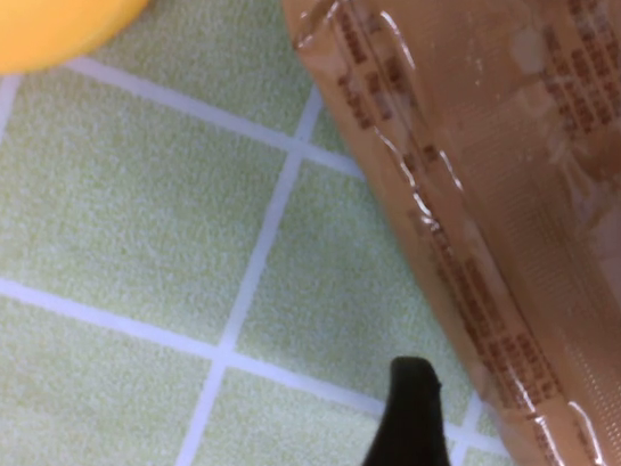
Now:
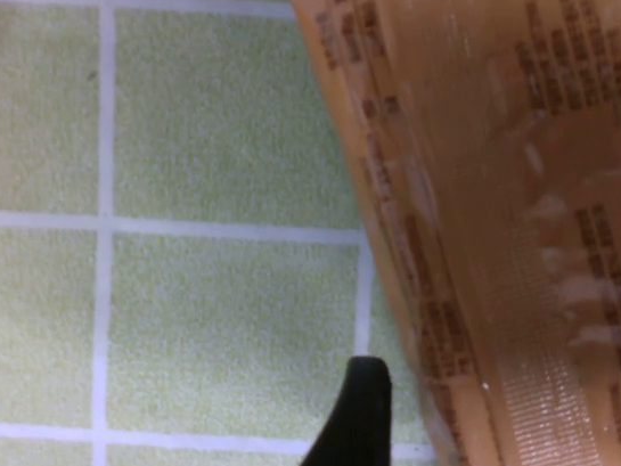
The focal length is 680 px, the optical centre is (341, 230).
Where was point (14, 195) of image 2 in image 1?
[220, 85]
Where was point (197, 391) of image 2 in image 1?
[334, 338]
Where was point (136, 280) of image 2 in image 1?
[312, 210]
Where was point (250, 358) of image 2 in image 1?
[395, 319]
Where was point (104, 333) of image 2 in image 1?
[263, 253]
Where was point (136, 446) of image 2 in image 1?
[256, 376]
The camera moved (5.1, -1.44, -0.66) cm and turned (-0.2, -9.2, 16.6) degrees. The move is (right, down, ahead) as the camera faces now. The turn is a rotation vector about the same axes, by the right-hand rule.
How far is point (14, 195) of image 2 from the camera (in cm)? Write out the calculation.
In image 1: (220, 85)
Lens distortion: small
With the camera's turn undone = (220, 85) rotated by (0.2, 9.2, -16.6) degrees = (293, 110)
Disparity in x = 293 - 14 = 279 px
Pixels from centre = 293 - 341 = -48 px
Depth = (focal length * move right - pixels from centre * move ahead) / disparity = (680 * 5.1 - (-48) * (-0.66)) / 279 = (3468 - 31.68) / 279 = 3436.32 / 279 = 12.3 cm
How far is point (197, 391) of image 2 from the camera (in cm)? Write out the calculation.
In image 1: (334, 338)
Lens distortion: small
With the camera's turn undone = (334, 338) rotated by (0.2, 9.2, -16.6) degrees = (474, 319)
Disparity in x = 474 - 197 = 277 px
Pixels from centre = 474 - 341 = 133 px
Depth = (focal length * move right - pixels from centre * move ahead) / disparity = (680 * 5.1 - 133 * (-0.66)) / 277 = (3468 - (-87.78)) / 277 = 3555.78 / 277 = 12.8 cm
